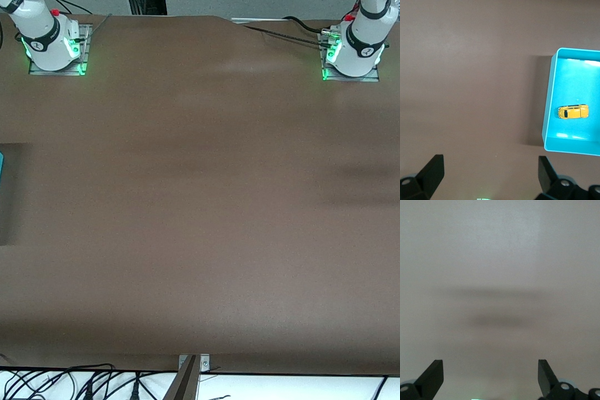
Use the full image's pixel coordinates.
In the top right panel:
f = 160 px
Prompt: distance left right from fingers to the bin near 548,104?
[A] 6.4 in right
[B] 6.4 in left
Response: [A]

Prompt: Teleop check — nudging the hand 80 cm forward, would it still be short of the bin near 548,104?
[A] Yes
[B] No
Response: [B]

